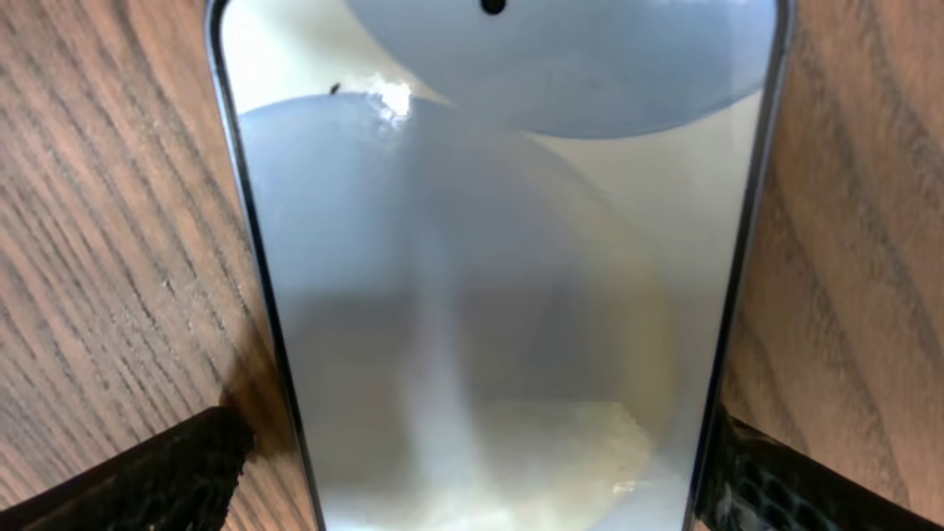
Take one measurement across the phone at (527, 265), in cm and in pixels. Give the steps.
Actual span ≈ 8.3 cm
Endpoints: (257, 265), (742, 265)
Span in the image = 742 - 257 = 485 px
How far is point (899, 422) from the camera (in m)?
0.095
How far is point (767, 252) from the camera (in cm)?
8.2
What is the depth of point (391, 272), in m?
0.080
